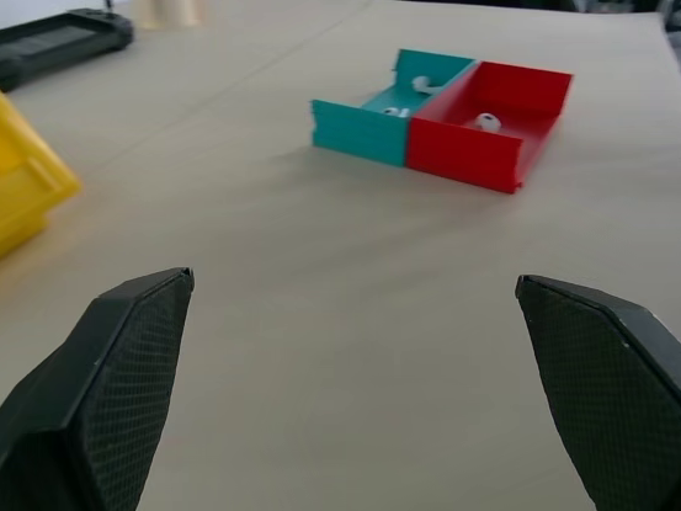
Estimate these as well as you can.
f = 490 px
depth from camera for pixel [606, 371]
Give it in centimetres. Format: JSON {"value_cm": 7.4}
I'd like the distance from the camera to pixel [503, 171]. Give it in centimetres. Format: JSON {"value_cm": 30.7}
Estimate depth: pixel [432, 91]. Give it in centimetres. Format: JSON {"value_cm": 43.4}
